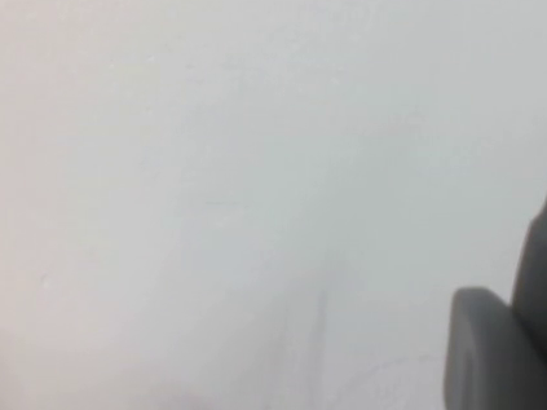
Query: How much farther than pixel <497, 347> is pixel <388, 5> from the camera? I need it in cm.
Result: 24.8 centimeters
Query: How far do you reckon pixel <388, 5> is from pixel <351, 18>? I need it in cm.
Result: 1.7 centimeters
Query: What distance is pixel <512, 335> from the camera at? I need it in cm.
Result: 9.9 centimeters
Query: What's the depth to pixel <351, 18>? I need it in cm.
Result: 34.7 centimeters
